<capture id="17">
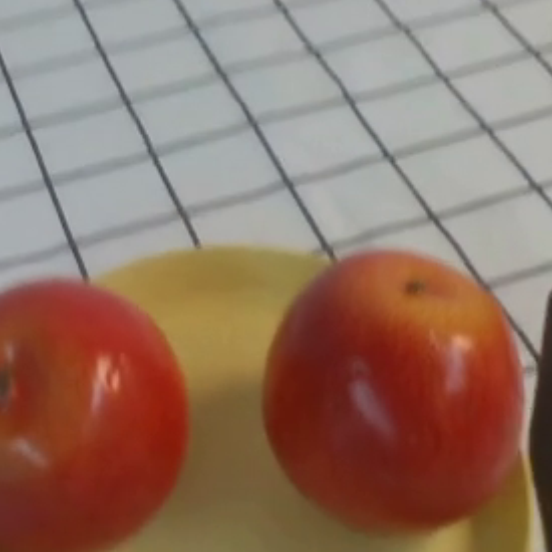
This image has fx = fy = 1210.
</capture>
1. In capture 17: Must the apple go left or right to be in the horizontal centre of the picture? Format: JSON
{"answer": "left"}
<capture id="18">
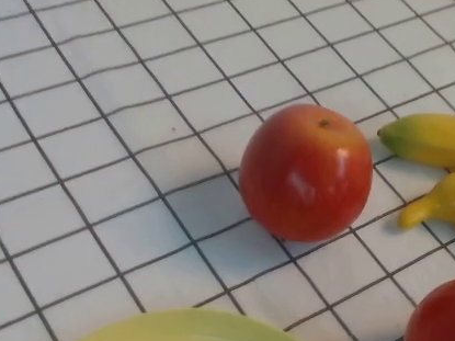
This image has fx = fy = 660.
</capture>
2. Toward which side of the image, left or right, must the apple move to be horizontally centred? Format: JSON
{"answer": "left"}
